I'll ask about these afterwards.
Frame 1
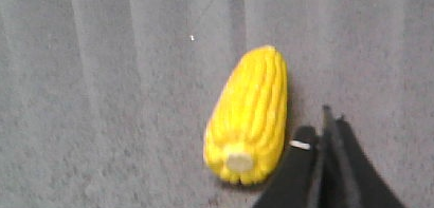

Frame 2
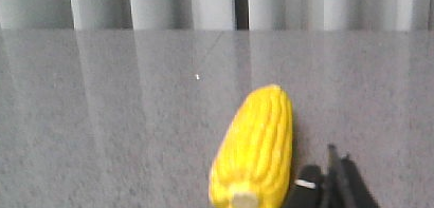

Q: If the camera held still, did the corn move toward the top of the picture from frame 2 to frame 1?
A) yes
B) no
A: A) yes
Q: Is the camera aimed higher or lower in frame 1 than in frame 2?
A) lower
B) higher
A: A) lower
